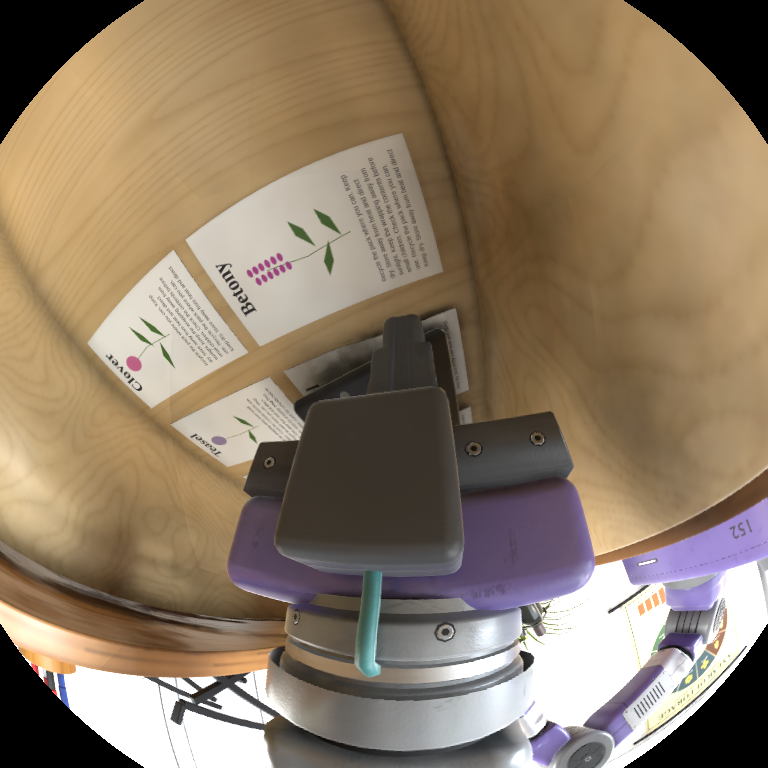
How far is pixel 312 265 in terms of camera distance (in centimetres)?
16.1

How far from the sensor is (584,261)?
0.068 metres

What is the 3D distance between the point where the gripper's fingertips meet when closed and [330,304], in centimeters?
6.4

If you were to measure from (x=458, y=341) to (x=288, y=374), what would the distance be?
0.146 meters

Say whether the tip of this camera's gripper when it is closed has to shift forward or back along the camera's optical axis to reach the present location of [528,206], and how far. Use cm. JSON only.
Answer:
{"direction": "back", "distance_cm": 7.2}

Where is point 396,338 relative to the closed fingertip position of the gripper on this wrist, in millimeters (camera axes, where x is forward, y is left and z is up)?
(-25, 7, -6)

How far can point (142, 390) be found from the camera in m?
0.196

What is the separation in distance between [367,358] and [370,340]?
0.019 m

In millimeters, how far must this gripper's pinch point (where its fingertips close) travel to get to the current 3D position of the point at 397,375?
52

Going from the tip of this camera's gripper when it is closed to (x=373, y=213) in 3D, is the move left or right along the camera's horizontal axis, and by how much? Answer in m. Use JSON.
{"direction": "left", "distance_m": 0.019}

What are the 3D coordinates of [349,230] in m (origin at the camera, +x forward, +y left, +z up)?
(0.149, 0.021, 0.095)

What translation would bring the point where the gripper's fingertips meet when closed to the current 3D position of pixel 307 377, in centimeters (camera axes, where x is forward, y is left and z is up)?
(7.1, 7.8, -2.2)

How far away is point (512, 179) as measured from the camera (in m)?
0.082

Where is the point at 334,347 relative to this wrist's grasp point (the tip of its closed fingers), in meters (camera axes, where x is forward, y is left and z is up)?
(0.056, 0.052, 0.001)

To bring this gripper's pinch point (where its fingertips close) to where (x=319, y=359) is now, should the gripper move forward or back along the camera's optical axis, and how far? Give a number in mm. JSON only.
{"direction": "forward", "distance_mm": 60}

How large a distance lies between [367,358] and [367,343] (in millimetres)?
16

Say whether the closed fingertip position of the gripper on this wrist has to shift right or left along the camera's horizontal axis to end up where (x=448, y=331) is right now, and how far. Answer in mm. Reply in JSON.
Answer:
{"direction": "right", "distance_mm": 39}

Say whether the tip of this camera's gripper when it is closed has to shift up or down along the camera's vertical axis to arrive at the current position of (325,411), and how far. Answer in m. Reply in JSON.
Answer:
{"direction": "down", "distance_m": 0.034}

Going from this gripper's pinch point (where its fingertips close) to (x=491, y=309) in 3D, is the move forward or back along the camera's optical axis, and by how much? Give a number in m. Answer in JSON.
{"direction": "forward", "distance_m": 0.024}

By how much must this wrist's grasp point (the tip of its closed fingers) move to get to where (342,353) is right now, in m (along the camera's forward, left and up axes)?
(0.060, 0.046, -0.003)
